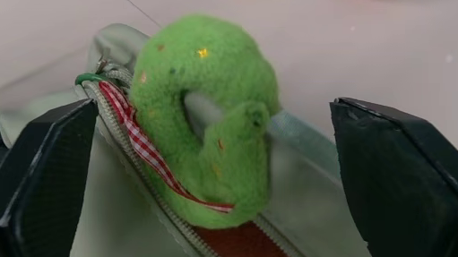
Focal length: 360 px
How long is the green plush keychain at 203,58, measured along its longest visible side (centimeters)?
around 7.3 cm

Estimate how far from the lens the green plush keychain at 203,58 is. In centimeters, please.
around 11.9 cm

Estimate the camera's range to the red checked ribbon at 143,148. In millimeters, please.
around 129 mm

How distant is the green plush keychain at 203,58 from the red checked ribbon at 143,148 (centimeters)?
around 4.0 cm

